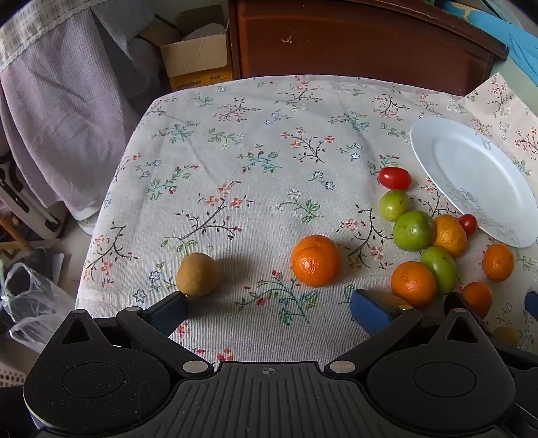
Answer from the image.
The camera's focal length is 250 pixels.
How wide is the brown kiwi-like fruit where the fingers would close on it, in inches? About 1.1 inches.
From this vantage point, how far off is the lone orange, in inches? About 5.7 inches.
